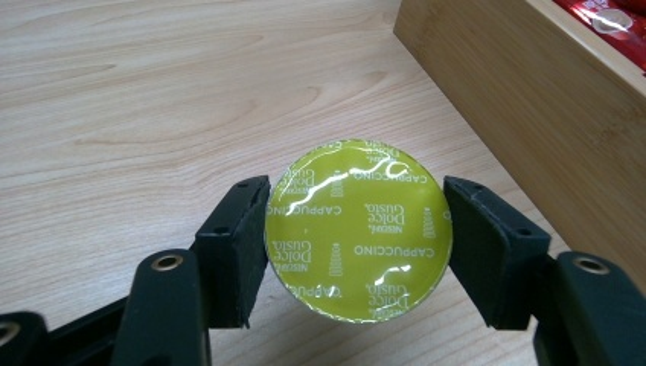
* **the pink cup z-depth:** not in this picture
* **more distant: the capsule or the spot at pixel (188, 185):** the spot at pixel (188, 185)
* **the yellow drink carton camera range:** no yellow drink carton visible
